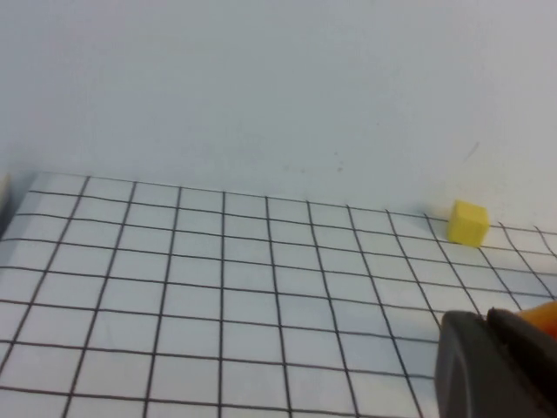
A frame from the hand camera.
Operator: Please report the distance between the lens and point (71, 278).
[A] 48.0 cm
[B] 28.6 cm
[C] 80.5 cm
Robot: A
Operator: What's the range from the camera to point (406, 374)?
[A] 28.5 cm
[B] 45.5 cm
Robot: B
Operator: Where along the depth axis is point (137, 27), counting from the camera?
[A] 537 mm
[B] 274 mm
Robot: A
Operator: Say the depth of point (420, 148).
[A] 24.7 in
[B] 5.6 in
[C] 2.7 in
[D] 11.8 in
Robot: A
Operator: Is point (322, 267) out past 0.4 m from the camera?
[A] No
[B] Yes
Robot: B
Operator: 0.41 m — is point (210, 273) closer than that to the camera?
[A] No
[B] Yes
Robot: A
